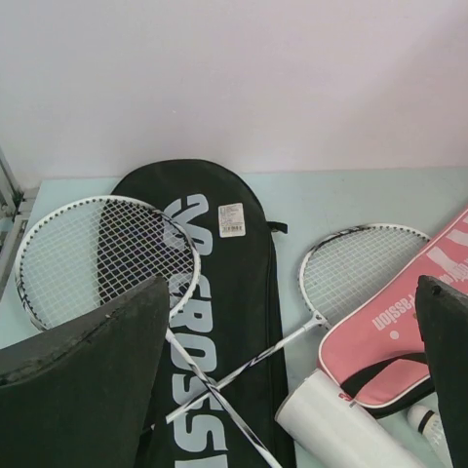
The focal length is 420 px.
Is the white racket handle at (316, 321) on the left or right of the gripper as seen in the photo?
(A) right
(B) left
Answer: A
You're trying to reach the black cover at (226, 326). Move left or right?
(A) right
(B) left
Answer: B
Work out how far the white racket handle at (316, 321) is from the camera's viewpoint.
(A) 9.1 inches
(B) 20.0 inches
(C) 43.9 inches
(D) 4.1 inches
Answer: B
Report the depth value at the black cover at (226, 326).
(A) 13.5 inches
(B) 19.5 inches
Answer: B
